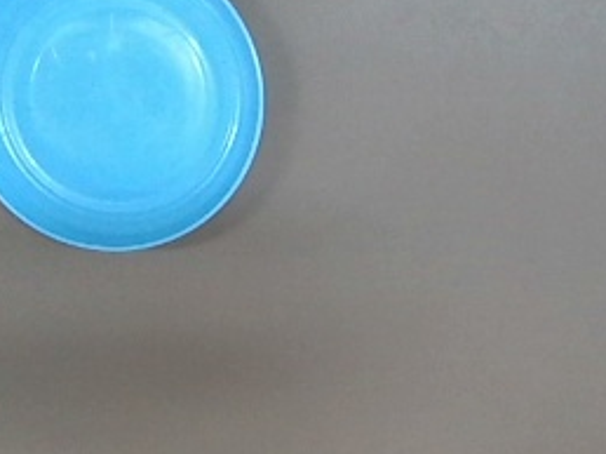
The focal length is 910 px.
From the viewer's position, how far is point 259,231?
62.5 cm

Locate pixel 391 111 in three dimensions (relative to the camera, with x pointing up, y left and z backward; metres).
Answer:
(0.077, -0.059, -0.608)

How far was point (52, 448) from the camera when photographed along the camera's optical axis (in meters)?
0.656

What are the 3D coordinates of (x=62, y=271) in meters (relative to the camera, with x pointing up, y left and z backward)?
(-0.031, 0.167, -0.634)

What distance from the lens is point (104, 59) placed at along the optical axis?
0.606 m

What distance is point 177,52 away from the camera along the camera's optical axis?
60.3cm

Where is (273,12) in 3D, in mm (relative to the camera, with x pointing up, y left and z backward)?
(141, 19, -601)

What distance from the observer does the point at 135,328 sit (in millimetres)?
639

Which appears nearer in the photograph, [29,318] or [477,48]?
[477,48]

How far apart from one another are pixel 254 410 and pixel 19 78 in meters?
0.278

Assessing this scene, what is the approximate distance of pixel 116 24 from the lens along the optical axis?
0.602 metres

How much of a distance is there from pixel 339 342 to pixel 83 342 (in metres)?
0.180

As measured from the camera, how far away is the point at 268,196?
62.1 cm

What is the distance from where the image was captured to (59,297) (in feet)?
2.091

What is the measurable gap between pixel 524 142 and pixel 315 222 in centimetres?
15.1

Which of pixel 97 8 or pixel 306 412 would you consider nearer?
pixel 97 8

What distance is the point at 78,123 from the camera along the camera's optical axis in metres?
0.612

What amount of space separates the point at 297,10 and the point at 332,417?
0.282 metres

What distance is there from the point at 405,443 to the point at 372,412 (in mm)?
33

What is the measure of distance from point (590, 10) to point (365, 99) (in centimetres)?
15.9

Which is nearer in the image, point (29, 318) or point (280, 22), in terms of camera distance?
point (280, 22)
